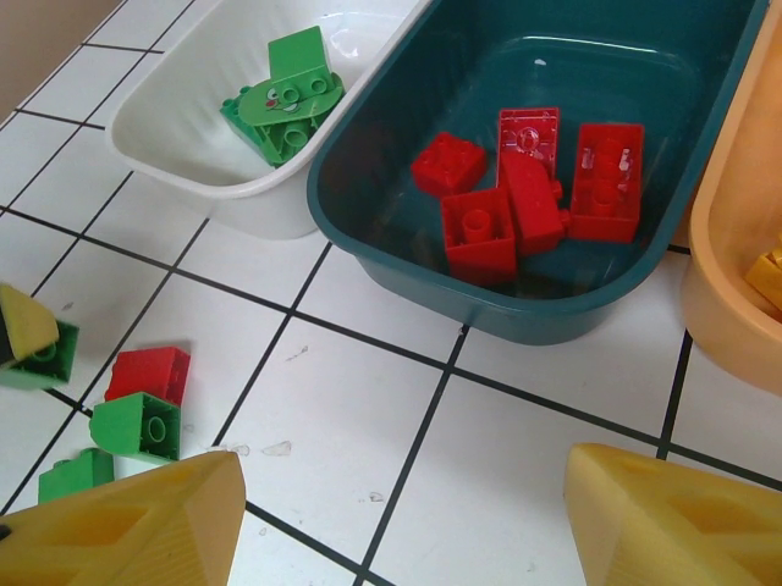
Select right or left: where is the teal tray at <657, 66> relative to the small green lego at <44, 369> in the photo?
1: left
2: right
Answer:
2: right
Toward the green brick at <77, 475>: must the teal tray at <657, 66> shift left or right in the frame?
1: left
2: right
Answer:
1: left
Which way must the red lego at <452, 165> move to reach the teal tray at <657, 66>, left or right?
1: right
2: left
Answer:
1: right
Which is it in the photo: is the red lego at <452, 165> up or down from the teal tray at <657, 66>?
1: down
2: up
Answer:
1: down
To bring the green brick at <77, 475> over to the small green lego at <44, 369>, does the robot need to move it down or up in the image?
1: down
2: up
Answer:
2: up
